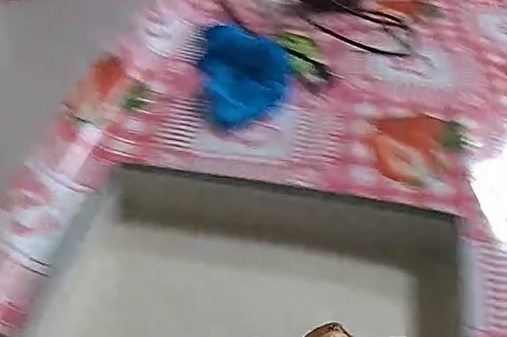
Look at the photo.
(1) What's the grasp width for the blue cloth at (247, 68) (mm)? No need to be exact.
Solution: 69
